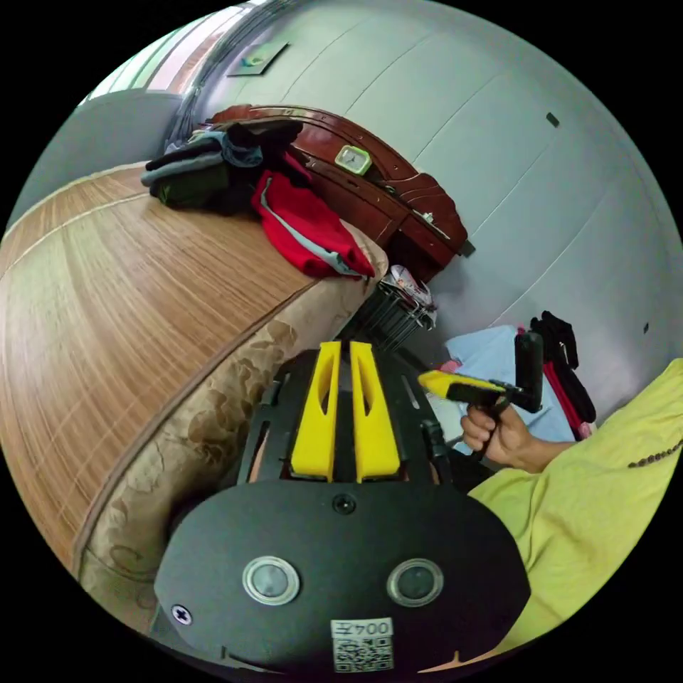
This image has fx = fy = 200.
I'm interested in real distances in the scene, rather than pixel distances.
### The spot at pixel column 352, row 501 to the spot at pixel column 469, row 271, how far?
roughly 147.2 centimetres

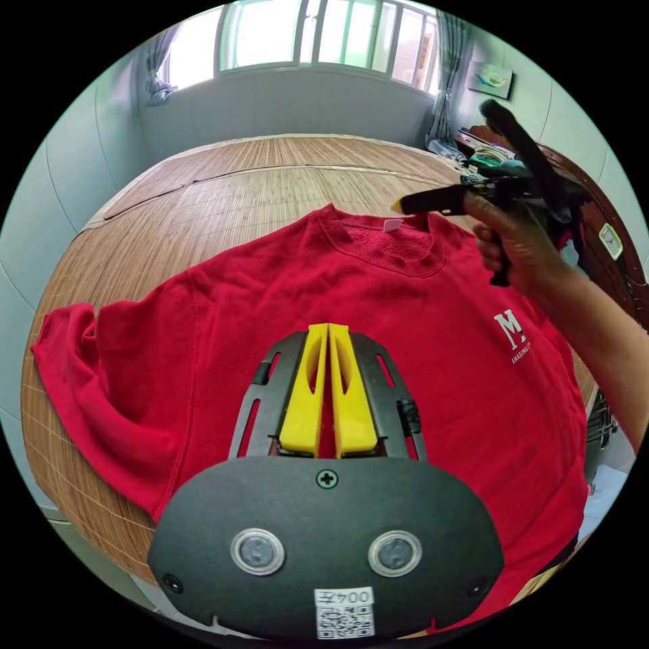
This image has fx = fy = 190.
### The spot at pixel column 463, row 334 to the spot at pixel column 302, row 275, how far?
roughly 17.8 centimetres

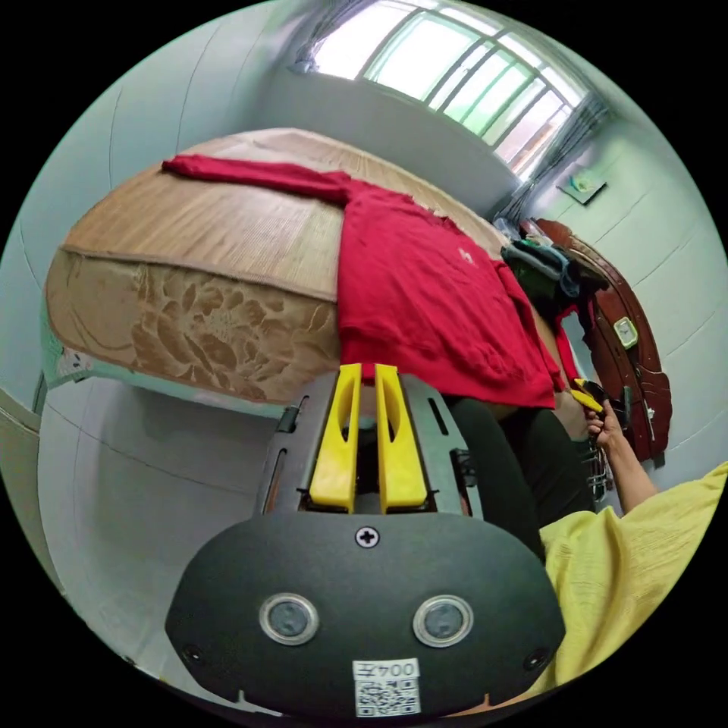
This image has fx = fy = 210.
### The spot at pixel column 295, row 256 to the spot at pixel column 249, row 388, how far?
roughly 19.1 centimetres

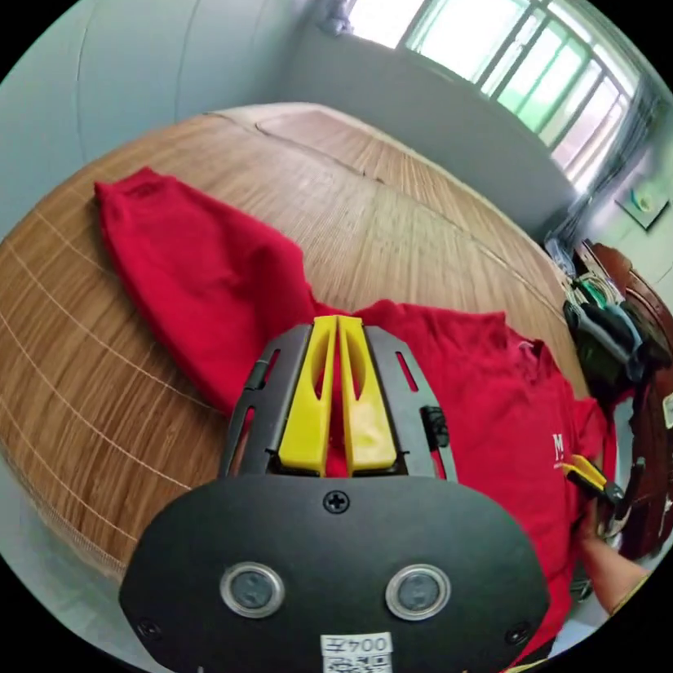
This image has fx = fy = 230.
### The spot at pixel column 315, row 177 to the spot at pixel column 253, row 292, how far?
roughly 31.8 centimetres

